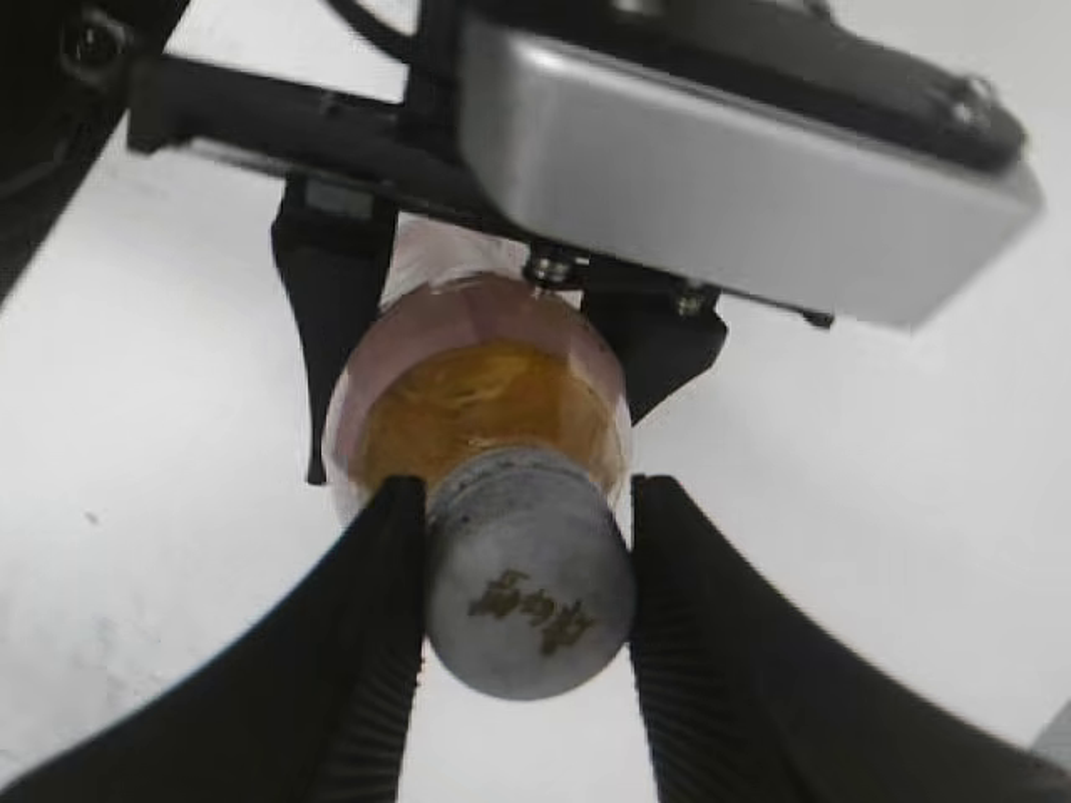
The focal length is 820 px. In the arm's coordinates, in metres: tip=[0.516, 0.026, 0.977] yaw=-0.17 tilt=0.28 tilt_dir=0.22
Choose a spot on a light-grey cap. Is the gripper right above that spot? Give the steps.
Light-grey cap: at (527, 594)
Spot straight below the gripper: (531, 542)
Gap right in the image ≈ -0.004 m
Gap up in the image ≈ 0.002 m
Image right, in the arm's axes = (cos(yaw), sin(yaw)) = (cos(-0.17), sin(-0.17)) = (0.986, -0.169)
Image up, in the arm's axes = (-sin(yaw), cos(yaw)) = (0.169, 0.986)
Move = gap right · image right + gap up · image up = -0.004 · (0.986, -0.169) + 0.002 · (0.169, 0.986) = (-0.004, 0.003) m
Goal = tip + move = (0.516, 0.026) + (-0.004, 0.003) = (0.512, 0.029) m
Distance to move = √((-0.004)² + 0.003²) = 0.005 m
Lined up (within 0.02 m)? 0.005 < 0.02, so yes
